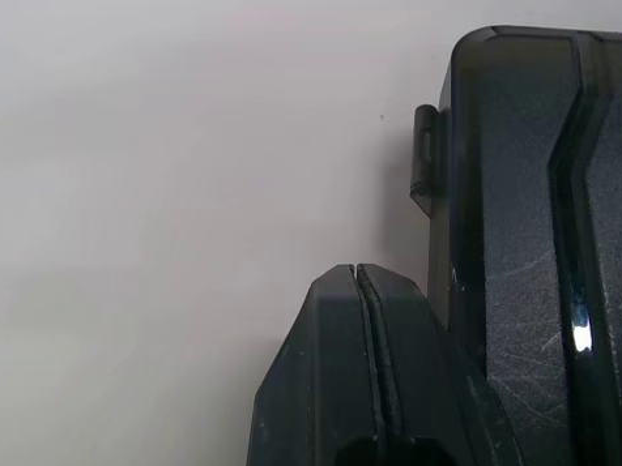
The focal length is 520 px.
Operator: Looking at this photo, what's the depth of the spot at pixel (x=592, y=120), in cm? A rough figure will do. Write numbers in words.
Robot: Eleven centimetres.
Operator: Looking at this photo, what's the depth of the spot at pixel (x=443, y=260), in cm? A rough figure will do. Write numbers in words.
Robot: Ten centimetres.
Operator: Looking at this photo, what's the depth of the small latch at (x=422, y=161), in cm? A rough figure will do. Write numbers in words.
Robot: Eleven centimetres.
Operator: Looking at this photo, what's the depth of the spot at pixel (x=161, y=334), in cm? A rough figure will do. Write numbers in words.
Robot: Eleven centimetres.
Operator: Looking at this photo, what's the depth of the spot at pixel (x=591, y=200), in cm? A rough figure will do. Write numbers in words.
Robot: Ten centimetres.
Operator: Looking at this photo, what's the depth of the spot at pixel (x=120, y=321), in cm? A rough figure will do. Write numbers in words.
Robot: Eleven centimetres.
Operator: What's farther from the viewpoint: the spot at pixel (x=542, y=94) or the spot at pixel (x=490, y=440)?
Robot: The spot at pixel (x=542, y=94).
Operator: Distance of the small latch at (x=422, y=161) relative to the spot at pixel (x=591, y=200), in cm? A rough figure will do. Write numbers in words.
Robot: Three centimetres.
